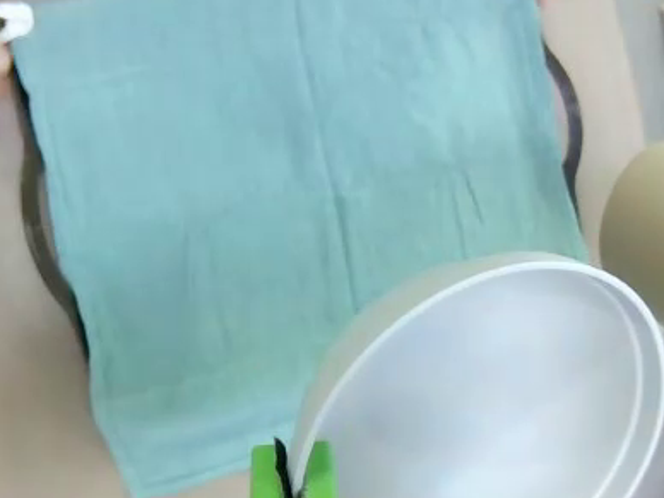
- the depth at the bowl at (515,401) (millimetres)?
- 179 millimetres
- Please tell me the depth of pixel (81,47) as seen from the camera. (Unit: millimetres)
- 378 millimetres
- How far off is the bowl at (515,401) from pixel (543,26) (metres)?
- 0.405 metres
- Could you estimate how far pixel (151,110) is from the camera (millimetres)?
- 404 millimetres
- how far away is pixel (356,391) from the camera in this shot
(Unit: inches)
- 6.3 inches
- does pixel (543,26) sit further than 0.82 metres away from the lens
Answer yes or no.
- no
